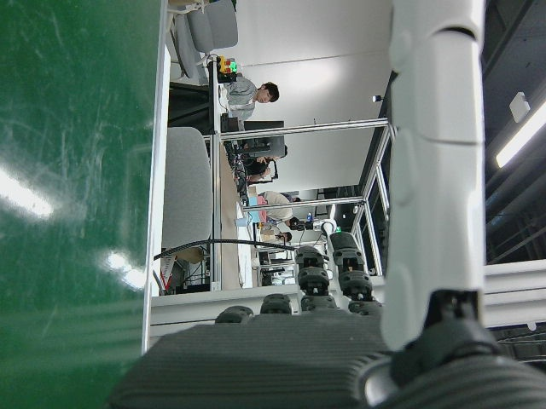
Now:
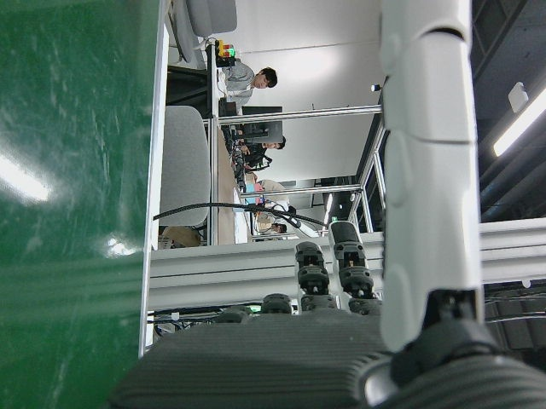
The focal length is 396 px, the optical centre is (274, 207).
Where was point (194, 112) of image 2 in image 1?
[195, 133]
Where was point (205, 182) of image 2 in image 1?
[207, 203]
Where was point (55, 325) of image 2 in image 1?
out of view
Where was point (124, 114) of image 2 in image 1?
[123, 181]
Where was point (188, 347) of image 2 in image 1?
on the gripper
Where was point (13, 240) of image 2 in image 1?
[7, 360]
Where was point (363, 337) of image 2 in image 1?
on the gripper
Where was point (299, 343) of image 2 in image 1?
on the gripper
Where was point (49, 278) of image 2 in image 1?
[46, 383]
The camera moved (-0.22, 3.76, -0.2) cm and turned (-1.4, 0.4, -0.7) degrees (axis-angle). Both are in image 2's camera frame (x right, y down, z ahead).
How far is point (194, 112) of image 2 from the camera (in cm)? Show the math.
Match in image 1: (195, 133)
Lens distortion: small
Corrected for the turn = (195, 133) rotated by (1.4, -0.4, 0.7) degrees = (193, 122)
Shift in y = 122 - 112 = 10 px
Pixels from centre = 122 - 207 = -85 px
Depth = (focal length * move down - pixels from centre * move ahead) / shift = (396 * 3.76 - (-85) * (-0.2)) / 10 = (1488.96 - 17) / 10 = 1471.96 / 10 = 147.2 cm
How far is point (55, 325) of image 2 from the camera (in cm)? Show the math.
Match in image 1: out of view, so can't triangulate
Depth by eye: about 16.4 cm
